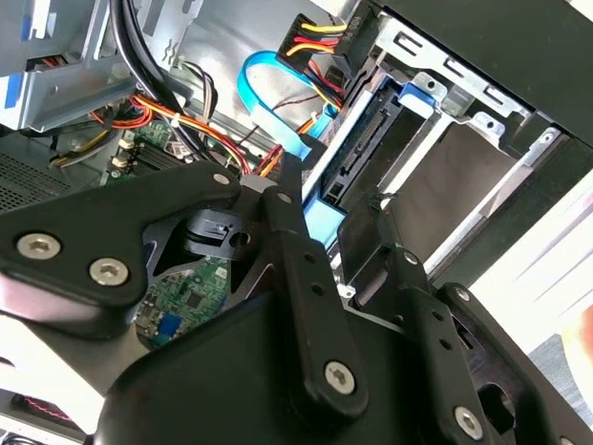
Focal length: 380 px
I need to know: is pixel (520, 25) over 0.3 m from the camera?

no

distance camera pixel (410, 317)
(in metres)

around 0.093 m

Find the distance between pixel (184, 212) and the camera. (in metres)

around 0.092 m

Which is further off, pixel (192, 176) or pixel (317, 360)?

pixel (192, 176)

How far into the scene is pixel (381, 74), counting from the camera? (in metres)

around 0.188 m

What's the depth to pixel (190, 131)? (in metres)

around 0.271 m

How far apart are pixel (410, 317) and pixel (192, 176) in real space, point to point? (in metres)

around 0.067 m

how far is it pixel (317, 360) to pixel (190, 131)
(in metres)

around 0.239 m

